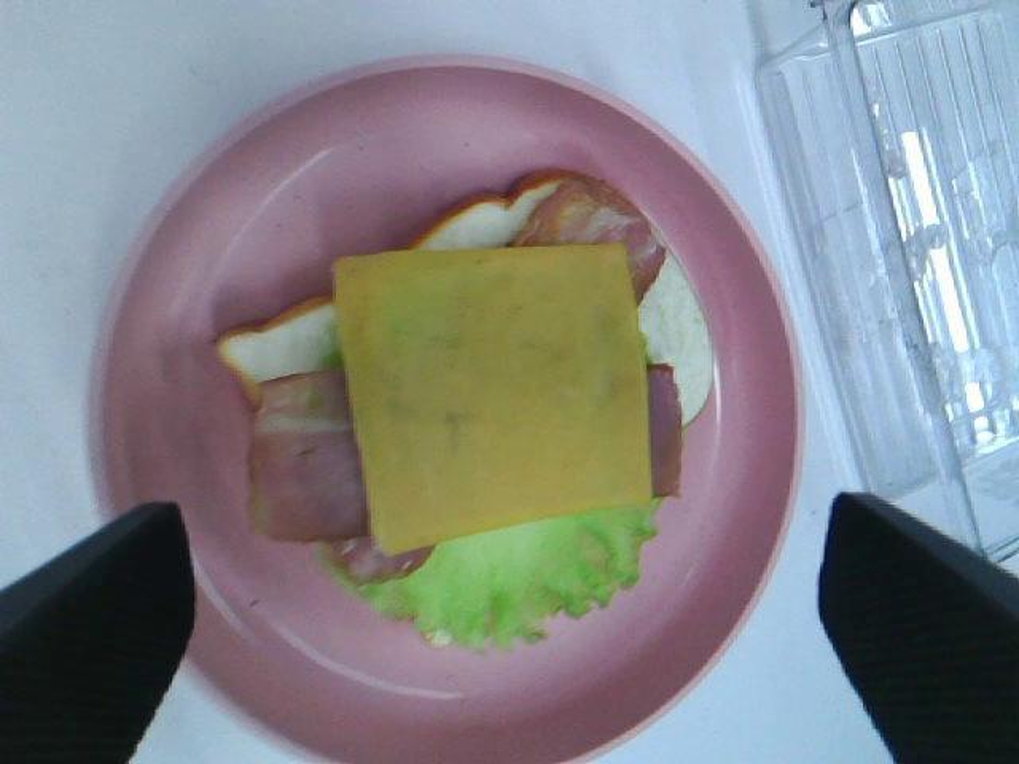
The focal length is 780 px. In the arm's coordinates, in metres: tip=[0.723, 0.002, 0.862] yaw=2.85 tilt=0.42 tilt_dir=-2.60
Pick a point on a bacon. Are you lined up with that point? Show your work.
Bacon: at (585, 210)
Going straight down, the gripper lands at: (401, 447)
Gap right in the picture ≈ 0.055 m
Gap up in the picture ≈ 0.066 m
Picture right, in the arm's axes = (cos(yaw), sin(yaw)) = (cos(2.85), sin(2.85)) = (-0.958, 0.287)
Picture up, in the arm's axes = (-sin(yaw), cos(yaw)) = (-0.287, -0.958)
Move = gap right × picture right + gap up × picture up = 0.055 × (-0.958, 0.287) + 0.066 × (-0.287, -0.958) = (-0.072, -0.047) m
Target = tip + move = (0.723, 0.002) + (-0.072, -0.047) = (0.651, -0.045) m
Distance to move = √((-0.072)² + (-0.047)²) = 0.086 m
Lined up (within 0.02 m)? 0.086 ≥ 0.02, so no
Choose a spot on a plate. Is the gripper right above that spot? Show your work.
Plate: at (352, 163)
Going straight down, the gripper lands at: (401, 447)
Gap right in the picture ≈ -0.011 m
Gap up in the picture ≈ 0.077 m
Picture right, in the arm's axes = (cos(yaw), sin(yaw)) = (cos(2.85), sin(2.85)) = (-0.958, 0.287)
Picture up, in the arm's axes = (-sin(yaw), cos(yaw)) = (-0.287, -0.958)
Move = gap right × picture right + gap up × picture up = -0.011 × (-0.958, 0.287) + 0.077 × (-0.287, -0.958) = (-0.012, -0.077) m
Target = tip + move = (0.723, 0.002) + (-0.012, -0.077) = (0.711, -0.075) m
Distance to move = √((-0.012)² + (-0.077)²) = 0.078 m
Lined up (within 0.02 m)? 0.078 ≥ 0.02, so no
